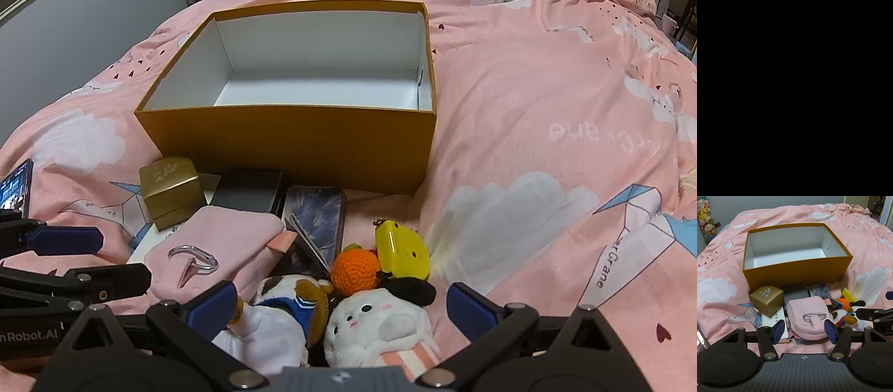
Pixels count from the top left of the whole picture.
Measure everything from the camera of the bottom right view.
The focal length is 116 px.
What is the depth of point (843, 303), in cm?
29.2
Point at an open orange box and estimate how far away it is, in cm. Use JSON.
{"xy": [797, 273], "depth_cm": 29.3}
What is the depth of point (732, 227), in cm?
55.0
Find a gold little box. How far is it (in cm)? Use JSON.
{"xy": [767, 299], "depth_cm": 23.7}
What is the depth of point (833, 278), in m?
0.361
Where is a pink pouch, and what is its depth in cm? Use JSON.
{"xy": [808, 313], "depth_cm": 21.2}
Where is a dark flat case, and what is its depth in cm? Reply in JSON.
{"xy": [795, 293], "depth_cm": 30.7}
